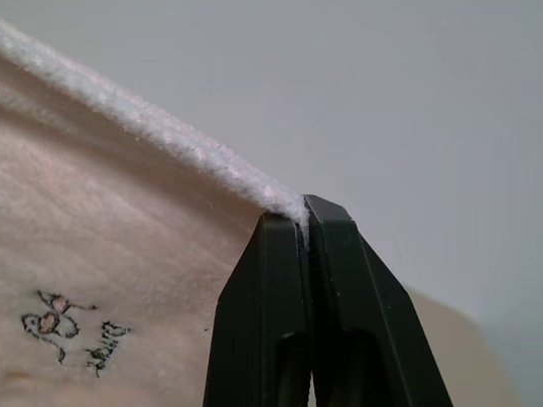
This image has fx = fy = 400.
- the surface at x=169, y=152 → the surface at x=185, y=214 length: 2 centimeters
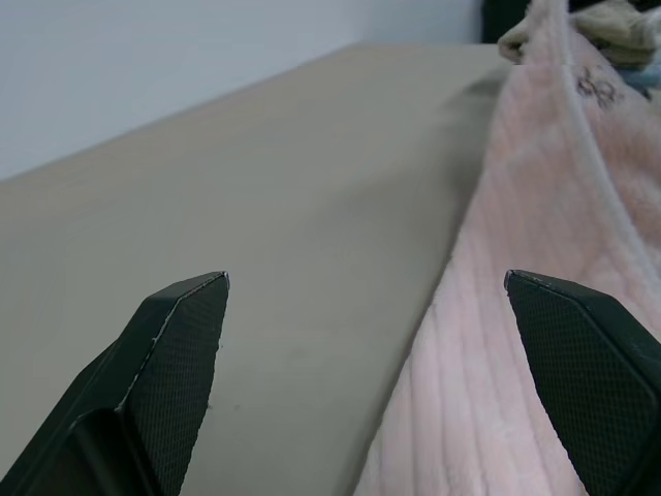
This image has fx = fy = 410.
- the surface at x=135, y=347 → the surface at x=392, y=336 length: 17 centimeters
